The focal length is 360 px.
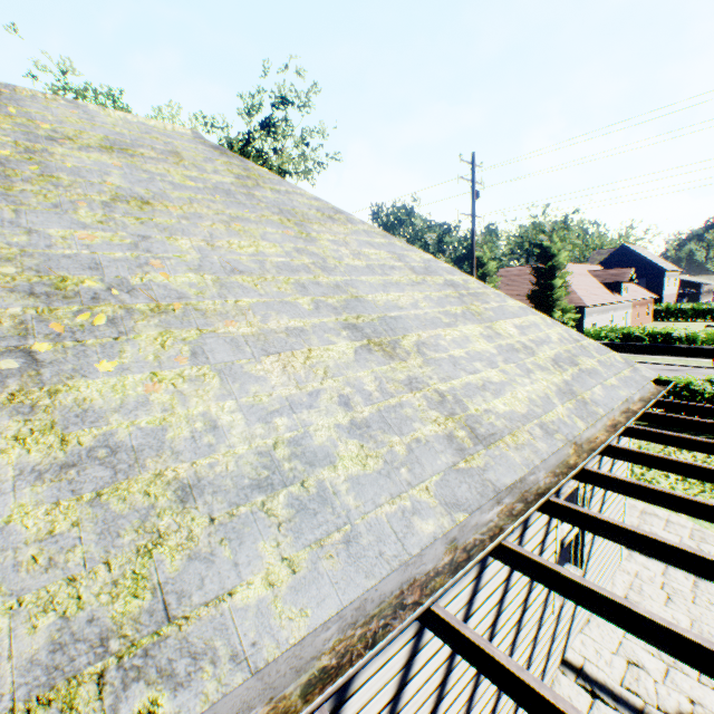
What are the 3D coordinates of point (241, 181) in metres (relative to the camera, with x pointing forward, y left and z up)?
(5.22, 1.69, 2.57)

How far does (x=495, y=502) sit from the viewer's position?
9.22 feet

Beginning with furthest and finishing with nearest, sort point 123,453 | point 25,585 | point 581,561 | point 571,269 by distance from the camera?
point 571,269
point 581,561
point 123,453
point 25,585

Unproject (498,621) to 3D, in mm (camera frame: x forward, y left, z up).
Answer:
(3484, -1377, -2586)

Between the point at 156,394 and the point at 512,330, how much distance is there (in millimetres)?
4464

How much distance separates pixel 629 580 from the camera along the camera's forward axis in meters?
6.09

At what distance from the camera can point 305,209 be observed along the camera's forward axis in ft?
17.6

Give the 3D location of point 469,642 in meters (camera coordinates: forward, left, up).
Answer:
(1.86, -0.58, -1.49)

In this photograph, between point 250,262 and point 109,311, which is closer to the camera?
point 109,311

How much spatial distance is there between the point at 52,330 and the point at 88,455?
38.5 inches

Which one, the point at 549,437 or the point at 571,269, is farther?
the point at 571,269

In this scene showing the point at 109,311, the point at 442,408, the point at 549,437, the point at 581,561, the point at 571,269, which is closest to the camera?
the point at 109,311

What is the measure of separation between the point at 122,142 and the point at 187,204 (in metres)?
1.62

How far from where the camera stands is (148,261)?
3111 millimetres

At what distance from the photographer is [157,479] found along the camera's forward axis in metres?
1.86

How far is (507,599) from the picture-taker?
11.7 ft

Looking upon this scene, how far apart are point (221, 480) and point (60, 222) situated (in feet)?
9.06

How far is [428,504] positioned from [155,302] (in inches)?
99.1

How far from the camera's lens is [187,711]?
1323mm

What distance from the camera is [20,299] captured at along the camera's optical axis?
2340 millimetres

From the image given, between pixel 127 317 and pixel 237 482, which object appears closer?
pixel 237 482

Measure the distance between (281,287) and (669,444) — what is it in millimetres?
4877

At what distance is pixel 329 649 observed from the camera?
5.76 ft
